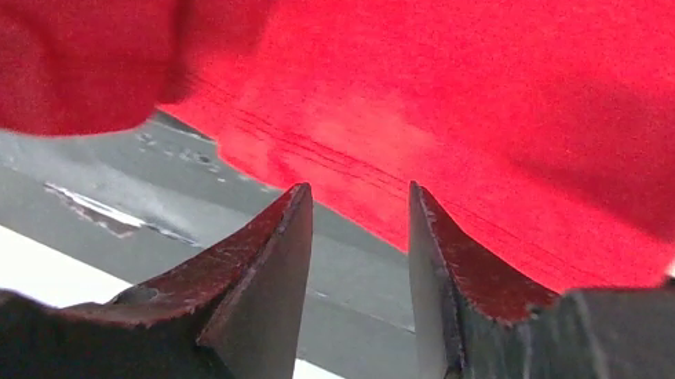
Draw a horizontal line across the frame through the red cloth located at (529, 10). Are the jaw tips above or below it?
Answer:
below
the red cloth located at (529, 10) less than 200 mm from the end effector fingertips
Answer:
yes
